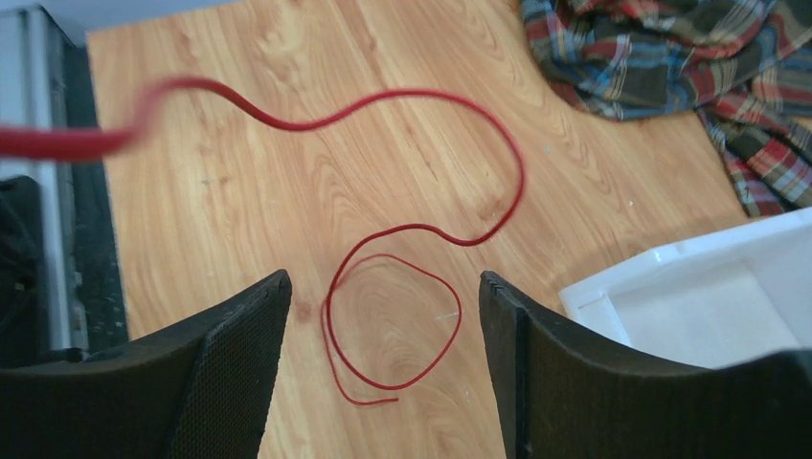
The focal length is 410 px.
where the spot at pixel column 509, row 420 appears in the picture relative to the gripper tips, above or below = below
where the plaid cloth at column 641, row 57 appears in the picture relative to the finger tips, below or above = above
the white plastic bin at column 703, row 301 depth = 30.8 centimeters
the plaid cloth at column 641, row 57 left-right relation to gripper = right
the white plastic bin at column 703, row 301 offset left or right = 23.4 centimeters right
